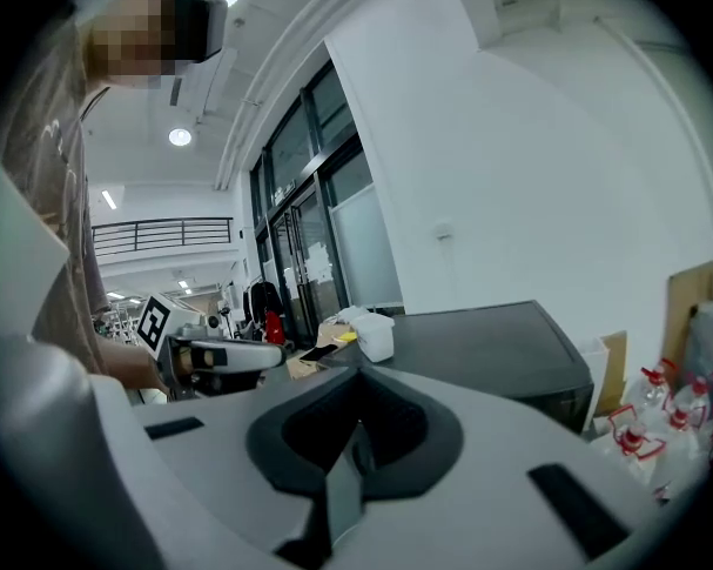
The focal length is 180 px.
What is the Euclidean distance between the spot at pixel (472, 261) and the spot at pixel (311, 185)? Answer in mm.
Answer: Just about 2197mm.
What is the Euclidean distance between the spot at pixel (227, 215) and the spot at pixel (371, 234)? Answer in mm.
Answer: Just about 4680mm.
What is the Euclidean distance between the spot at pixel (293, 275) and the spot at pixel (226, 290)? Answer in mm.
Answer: Just about 2777mm.
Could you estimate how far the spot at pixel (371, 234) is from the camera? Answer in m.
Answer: Close to 1.725m.
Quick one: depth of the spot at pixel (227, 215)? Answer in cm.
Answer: I'd say 411.3cm.
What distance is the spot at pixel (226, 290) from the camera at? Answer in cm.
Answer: I'd say 419.0cm.
